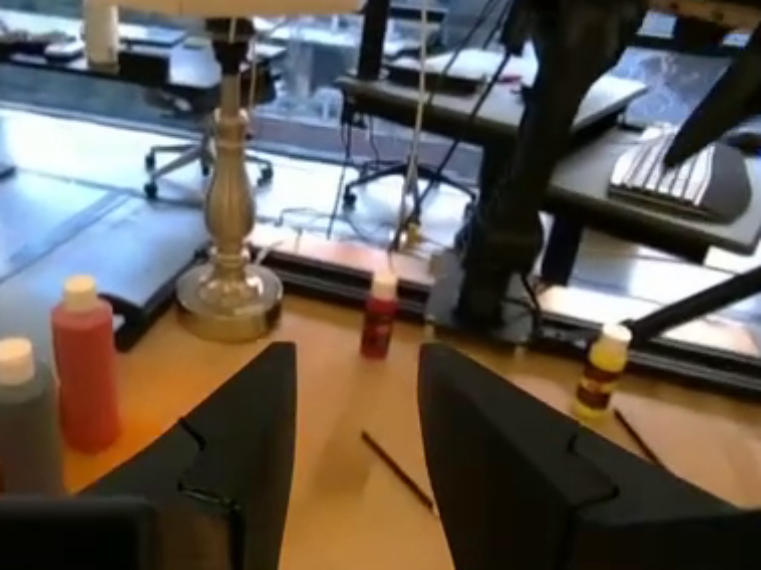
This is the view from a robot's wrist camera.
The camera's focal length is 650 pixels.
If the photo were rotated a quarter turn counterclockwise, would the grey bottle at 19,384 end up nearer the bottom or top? bottom
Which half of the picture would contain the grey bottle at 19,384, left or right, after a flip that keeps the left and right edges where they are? left
